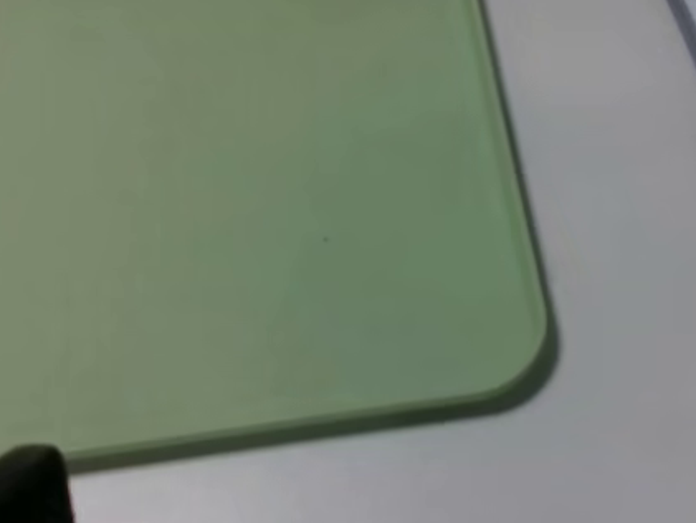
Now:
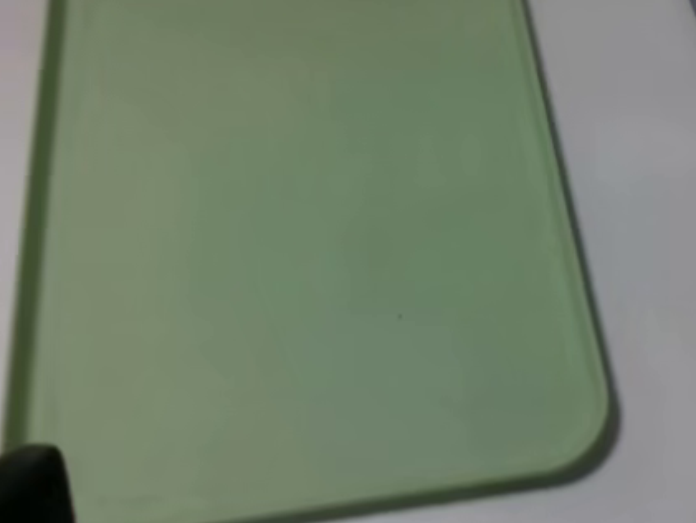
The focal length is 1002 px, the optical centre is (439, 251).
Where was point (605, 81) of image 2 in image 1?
[549, 7]
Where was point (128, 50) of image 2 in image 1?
out of view
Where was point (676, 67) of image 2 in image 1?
out of view
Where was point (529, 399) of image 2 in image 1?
[461, 324]
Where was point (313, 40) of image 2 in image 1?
out of view
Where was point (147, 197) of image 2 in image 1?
[49, 113]
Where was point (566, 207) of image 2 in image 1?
[505, 131]
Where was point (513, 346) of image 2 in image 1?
[445, 270]
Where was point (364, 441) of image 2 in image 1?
[279, 366]
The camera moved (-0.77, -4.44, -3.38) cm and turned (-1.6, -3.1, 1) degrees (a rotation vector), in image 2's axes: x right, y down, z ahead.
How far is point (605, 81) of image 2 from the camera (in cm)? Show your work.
Same point in image 1: (549, 7)
Lens distortion: small
Corrected for the turn = (549, 7) rotated by (1.6, 3.1, -1) degrees = (601, -27)
Parallax in y = -27 − 81 = -108 px
Pixels from centre = -27 − 251 = -278 px
Depth = (focal length × move down − pixels from centre × move ahead) ÷ parallax = (1002 × (-4.44) − (-278) × (-3.38)) ÷ (-108) = (-4448.88 − 939.64) ÷ (-108) = -5388.52 ÷ (-108) = 49.9 cm
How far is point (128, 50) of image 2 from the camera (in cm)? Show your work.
Same point in image 1: out of view, so can't triangulate
Estimated depth ≈ 53.6 cm
